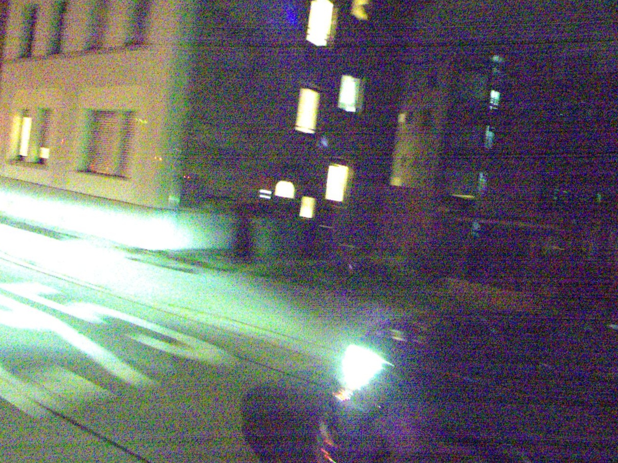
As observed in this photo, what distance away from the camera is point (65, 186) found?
1391 cm

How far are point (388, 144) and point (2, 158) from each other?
13.5 m

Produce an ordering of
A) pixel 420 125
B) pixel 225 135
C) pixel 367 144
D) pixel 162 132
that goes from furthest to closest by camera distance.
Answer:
pixel 420 125
pixel 367 144
pixel 225 135
pixel 162 132

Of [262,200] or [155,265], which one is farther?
[262,200]

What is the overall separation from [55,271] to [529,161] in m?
32.4

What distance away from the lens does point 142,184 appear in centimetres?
1182

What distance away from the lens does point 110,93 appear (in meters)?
12.8

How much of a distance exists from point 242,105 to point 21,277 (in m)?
7.15

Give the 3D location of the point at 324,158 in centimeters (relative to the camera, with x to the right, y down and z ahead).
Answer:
(51, -230, 1630)

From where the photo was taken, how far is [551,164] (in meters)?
54.0

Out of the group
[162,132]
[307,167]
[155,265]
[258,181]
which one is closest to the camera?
[155,265]

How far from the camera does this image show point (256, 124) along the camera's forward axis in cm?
1363

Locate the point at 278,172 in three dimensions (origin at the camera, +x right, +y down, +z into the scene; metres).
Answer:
(-0.87, -1.68, 14.57)

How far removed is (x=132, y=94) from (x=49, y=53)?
188 inches

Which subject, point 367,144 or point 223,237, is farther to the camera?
point 367,144

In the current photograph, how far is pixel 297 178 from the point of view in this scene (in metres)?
15.4

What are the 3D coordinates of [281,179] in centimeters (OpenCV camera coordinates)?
(-82, -149, 1470)

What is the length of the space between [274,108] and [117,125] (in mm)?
4173

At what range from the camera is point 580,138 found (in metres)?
51.9

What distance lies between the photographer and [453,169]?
118ft

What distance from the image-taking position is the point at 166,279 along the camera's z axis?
8415 mm

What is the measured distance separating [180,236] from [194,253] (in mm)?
653

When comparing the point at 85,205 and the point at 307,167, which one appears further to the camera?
the point at 307,167
